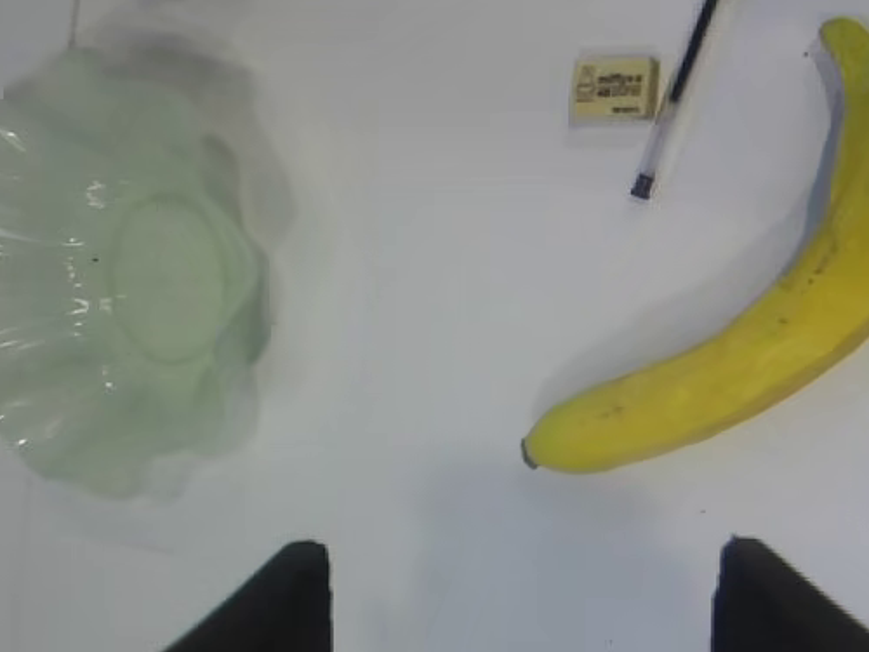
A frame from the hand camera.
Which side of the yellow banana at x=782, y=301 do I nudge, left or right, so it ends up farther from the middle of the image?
Left

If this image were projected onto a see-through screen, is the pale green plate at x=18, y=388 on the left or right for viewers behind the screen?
Right

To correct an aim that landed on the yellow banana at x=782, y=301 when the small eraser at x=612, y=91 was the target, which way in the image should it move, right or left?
Left

